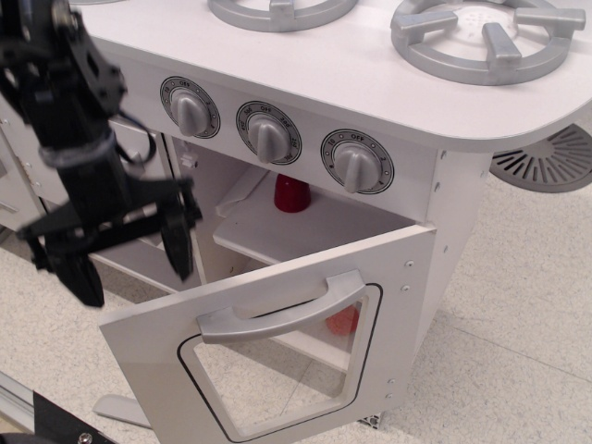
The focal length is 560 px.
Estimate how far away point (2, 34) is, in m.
0.223
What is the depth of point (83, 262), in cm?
34.7
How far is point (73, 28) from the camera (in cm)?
26.2
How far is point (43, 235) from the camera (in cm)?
31.9
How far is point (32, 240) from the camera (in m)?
0.324
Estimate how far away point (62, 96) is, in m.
0.271
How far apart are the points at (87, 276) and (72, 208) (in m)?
0.043
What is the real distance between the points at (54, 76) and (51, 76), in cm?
0.2
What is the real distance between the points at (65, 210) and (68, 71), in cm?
8.5
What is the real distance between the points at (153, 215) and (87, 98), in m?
0.087
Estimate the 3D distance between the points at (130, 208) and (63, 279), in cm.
6.0
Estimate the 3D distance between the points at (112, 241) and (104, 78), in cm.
10.1
